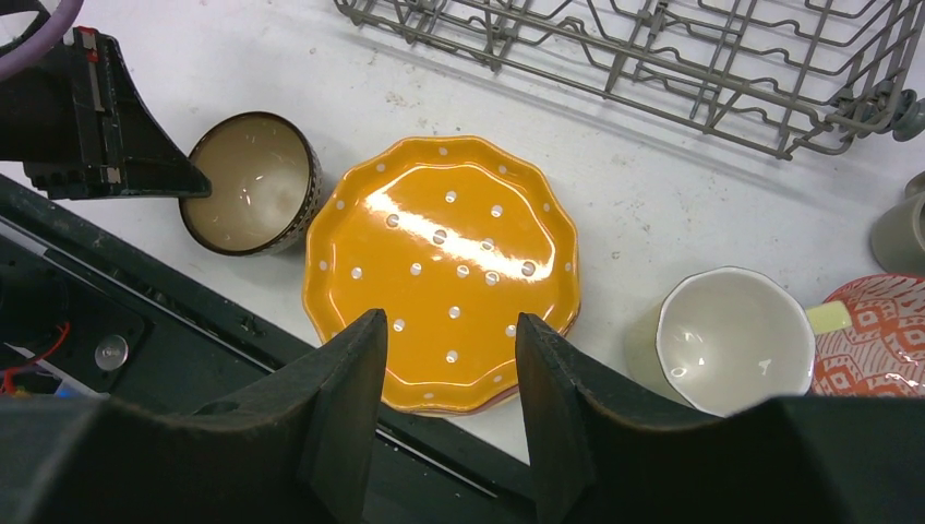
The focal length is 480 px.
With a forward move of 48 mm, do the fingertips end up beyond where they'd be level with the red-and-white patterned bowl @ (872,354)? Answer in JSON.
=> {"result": false}
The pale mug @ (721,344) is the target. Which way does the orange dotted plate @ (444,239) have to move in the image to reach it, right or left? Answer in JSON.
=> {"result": "right"}
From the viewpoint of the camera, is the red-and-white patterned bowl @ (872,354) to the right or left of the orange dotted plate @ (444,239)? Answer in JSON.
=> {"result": "right"}
